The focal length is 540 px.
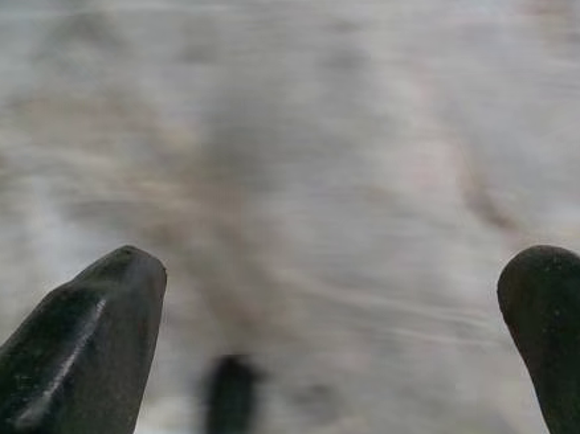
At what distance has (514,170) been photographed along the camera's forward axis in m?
0.872

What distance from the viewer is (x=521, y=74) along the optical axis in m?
0.886

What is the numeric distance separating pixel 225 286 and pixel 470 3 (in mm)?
595

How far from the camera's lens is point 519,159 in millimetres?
875

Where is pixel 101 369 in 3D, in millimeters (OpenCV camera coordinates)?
(-25, 20, 71)

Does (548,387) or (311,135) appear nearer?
(548,387)

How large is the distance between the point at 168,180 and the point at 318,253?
249mm

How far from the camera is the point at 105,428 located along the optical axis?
74 mm

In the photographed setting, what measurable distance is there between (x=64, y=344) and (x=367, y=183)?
0.785m

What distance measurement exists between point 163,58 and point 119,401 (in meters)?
0.810

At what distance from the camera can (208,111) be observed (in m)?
0.821

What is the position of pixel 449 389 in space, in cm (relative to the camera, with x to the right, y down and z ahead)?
(25.2, 27.3, 83.9)

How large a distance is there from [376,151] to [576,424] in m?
0.777

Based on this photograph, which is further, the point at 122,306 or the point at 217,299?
the point at 217,299

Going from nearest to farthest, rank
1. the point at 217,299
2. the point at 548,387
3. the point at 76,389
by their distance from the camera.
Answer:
the point at 76,389 → the point at 548,387 → the point at 217,299

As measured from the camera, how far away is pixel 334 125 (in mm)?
834

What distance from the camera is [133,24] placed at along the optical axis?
0.829 meters

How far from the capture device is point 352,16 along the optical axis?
0.854 metres

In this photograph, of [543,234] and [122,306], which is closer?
[122,306]

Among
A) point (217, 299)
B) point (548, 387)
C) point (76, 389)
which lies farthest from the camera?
point (217, 299)

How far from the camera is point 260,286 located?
799 millimetres

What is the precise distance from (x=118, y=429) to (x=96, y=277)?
0.076 ft

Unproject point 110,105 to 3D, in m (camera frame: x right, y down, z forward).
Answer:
(-0.269, -0.167, 0.813)
